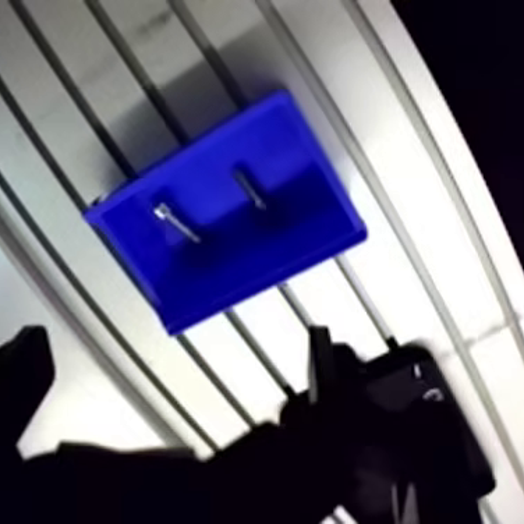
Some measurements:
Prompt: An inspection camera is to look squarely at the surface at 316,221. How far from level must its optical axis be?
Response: approx. 10 degrees

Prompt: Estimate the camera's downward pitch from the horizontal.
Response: approx. 66 degrees

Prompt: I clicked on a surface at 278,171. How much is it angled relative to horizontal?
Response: approx. 0 degrees

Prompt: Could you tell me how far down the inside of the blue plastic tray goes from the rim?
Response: approx. 7.1 centimeters

